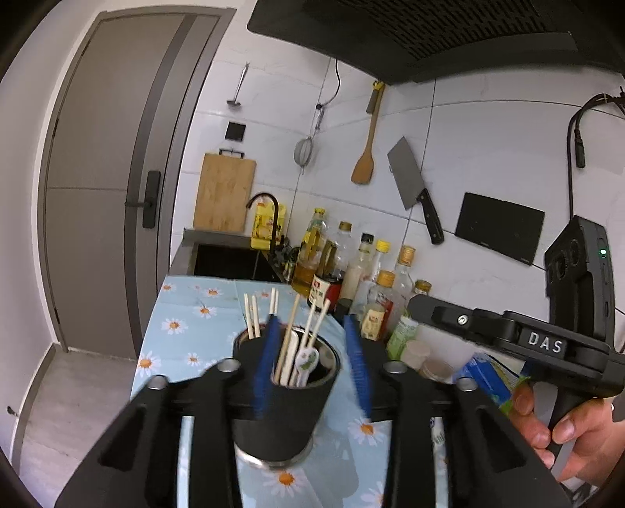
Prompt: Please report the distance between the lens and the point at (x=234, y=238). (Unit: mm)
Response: ~1135 mm

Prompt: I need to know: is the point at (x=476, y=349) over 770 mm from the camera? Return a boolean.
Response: false

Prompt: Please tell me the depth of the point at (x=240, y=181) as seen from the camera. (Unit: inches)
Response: ~42.3 in

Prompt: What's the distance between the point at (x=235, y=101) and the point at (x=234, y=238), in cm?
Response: ~68.3 cm

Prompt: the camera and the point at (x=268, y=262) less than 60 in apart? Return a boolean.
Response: true

